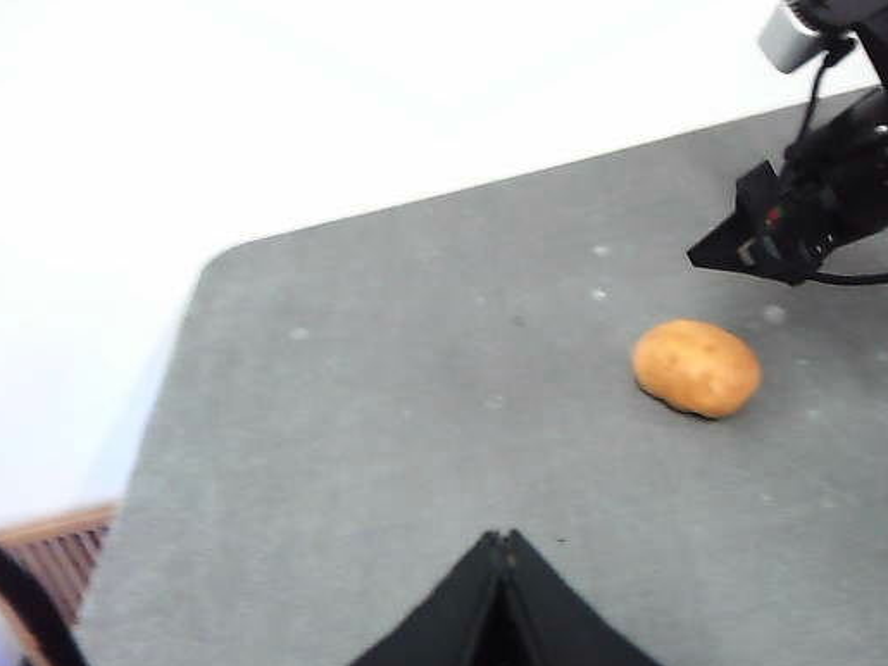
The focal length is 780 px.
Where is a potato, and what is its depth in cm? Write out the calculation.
Position in the image: (692, 363)
Edge pixels: (640, 339), (751, 395)
Size in the image = sqrt((751 - 640)^2 + (395 - 339)^2) = 124 px
Real size: about 8.7 cm
Distance = focal length * real size / size in the image = 780 * 8.7 / 124 = 54.7 cm
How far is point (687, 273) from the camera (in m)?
0.688
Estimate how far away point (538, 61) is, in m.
0.813
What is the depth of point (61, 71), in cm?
76.4
